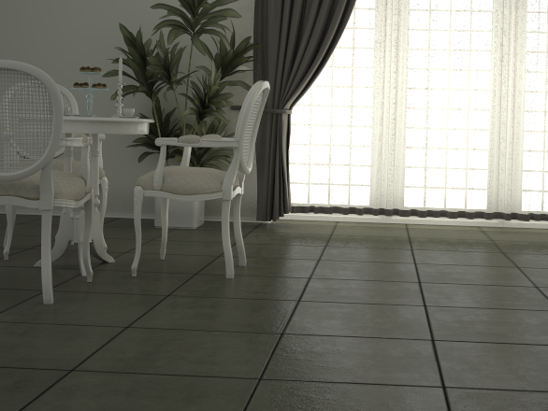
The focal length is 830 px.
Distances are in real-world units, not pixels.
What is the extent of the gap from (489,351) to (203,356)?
1044 mm

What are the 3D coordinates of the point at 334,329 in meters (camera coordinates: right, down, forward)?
(0.25, 0.50, 3.38)

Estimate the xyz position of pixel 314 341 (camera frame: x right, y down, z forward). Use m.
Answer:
(0.16, 0.51, 3.19)

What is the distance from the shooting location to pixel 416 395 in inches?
101

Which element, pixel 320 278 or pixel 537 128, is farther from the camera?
pixel 537 128

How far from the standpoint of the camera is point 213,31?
6.26m

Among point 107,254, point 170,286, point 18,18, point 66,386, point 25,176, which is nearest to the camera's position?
point 66,386

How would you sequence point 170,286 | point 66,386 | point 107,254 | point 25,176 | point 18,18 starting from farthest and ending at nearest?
point 18,18
point 107,254
point 170,286
point 25,176
point 66,386

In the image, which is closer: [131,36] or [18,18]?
[131,36]

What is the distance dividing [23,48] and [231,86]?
1.81m

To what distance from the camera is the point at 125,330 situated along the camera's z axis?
3329mm

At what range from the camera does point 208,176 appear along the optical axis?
446 cm

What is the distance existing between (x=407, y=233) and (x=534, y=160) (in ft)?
4.15

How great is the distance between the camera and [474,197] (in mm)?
6634

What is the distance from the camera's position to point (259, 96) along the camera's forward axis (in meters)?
4.55

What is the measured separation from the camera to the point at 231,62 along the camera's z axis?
6471mm

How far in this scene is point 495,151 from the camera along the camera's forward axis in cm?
662

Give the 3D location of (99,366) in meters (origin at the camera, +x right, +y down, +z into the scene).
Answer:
(-0.57, 0.53, 2.84)

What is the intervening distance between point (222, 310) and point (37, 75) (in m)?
1.28

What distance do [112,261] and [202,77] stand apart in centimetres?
202

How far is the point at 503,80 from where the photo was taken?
6581mm

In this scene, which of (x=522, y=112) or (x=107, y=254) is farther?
(x=522, y=112)

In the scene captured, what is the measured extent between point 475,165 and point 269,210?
1.70 metres
